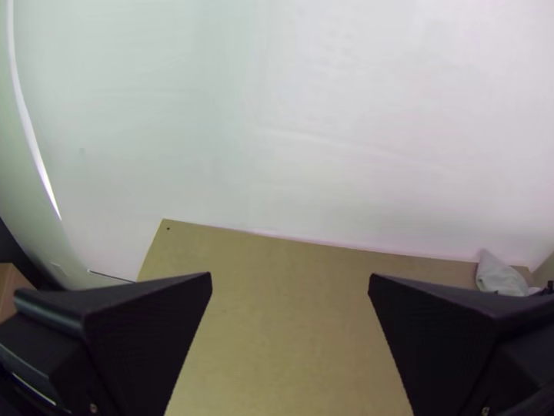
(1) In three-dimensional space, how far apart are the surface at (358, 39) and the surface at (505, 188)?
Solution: about 50.7 centimeters
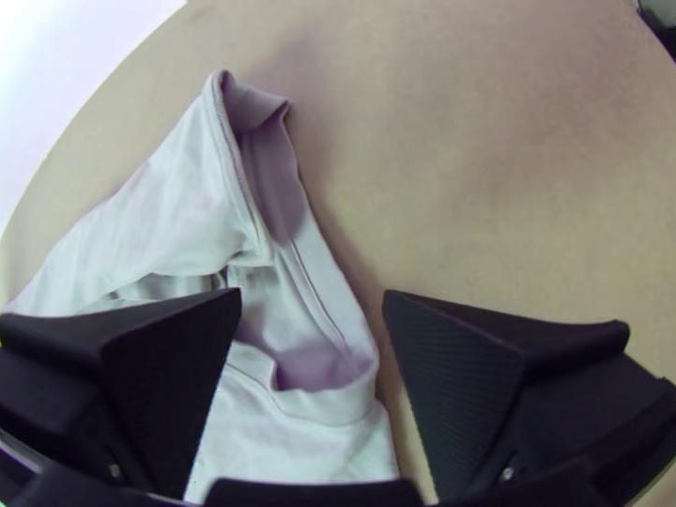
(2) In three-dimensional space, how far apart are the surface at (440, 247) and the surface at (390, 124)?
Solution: about 7.1 centimeters
